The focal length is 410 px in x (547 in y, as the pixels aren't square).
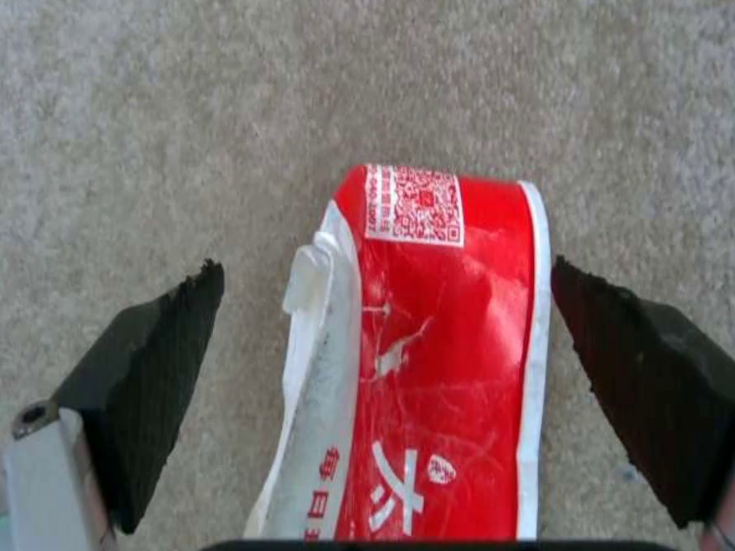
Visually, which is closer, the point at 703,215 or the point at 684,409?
the point at 684,409

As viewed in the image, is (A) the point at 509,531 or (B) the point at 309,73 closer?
(A) the point at 509,531

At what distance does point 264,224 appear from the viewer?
18.6 cm

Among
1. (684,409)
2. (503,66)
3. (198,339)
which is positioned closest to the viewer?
(684,409)

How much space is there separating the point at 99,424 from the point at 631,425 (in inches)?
4.33

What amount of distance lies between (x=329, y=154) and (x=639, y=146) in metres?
0.13

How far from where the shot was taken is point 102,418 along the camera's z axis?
69 mm

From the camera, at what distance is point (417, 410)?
5.65 inches

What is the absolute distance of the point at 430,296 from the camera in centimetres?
14.7

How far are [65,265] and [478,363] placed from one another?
0.20 metres

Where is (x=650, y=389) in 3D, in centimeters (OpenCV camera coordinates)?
(6.0, 1.8, 8.7)

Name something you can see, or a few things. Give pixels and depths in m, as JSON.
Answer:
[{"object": "red snack packet", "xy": [430, 361], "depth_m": 0.145}]

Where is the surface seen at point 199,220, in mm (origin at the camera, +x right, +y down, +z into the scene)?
(-81, -20, 191)

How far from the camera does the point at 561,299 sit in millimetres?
124

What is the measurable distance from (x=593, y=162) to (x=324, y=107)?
11.9 cm

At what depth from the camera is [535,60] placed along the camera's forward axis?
0.18m

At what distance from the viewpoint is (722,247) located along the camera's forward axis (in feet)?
0.52

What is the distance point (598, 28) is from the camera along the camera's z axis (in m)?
0.18
